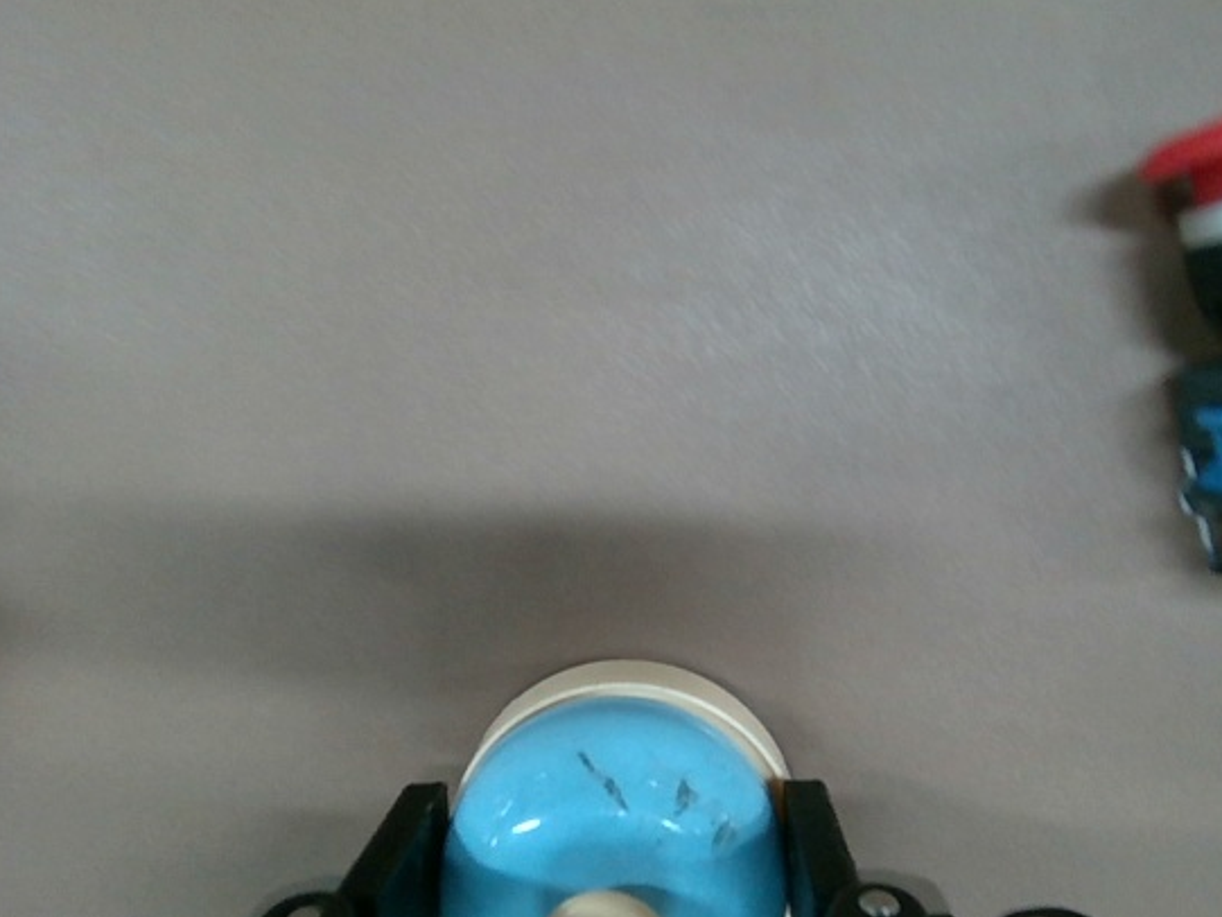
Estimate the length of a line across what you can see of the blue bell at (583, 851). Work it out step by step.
Real span ≈ 5.3 cm
Opposite edges: (446, 851), (780, 851)
Span in pixels = 780 - 446 = 334 px
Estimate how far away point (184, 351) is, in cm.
16.0
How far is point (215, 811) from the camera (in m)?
0.168
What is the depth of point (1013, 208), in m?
0.156
